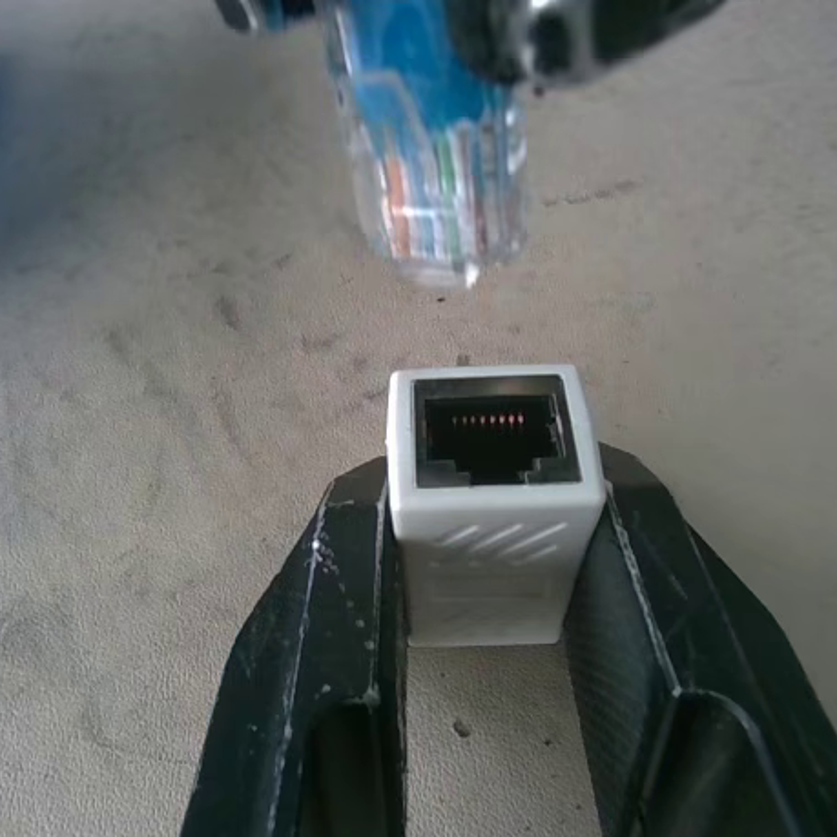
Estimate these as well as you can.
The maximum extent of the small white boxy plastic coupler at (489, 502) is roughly 3.4 centimeters.
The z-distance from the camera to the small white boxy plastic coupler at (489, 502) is 7.3 centimeters.
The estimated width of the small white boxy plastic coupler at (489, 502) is 2.1 centimeters.
